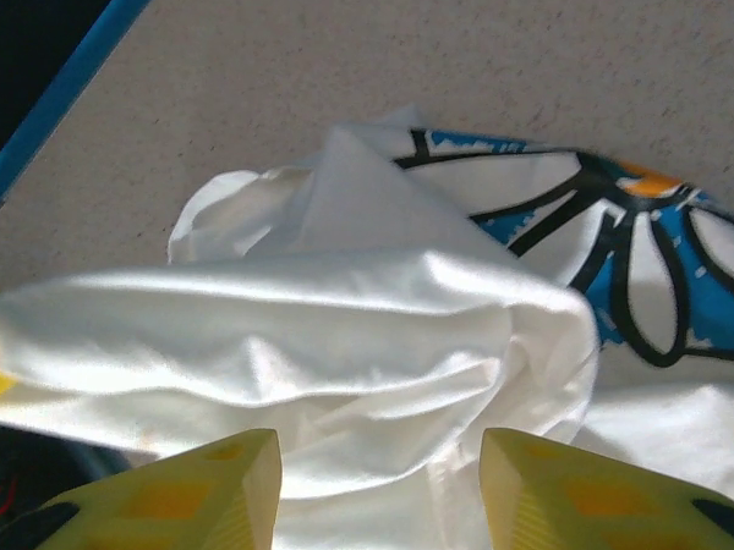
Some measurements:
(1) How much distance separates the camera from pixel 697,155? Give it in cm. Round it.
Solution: 27
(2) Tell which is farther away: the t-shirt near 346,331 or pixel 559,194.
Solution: pixel 559,194
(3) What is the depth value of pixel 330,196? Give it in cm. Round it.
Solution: 20
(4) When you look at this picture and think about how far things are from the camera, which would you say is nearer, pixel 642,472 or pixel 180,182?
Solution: pixel 642,472
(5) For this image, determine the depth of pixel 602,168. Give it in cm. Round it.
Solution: 19
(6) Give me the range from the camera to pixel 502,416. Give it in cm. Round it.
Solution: 19
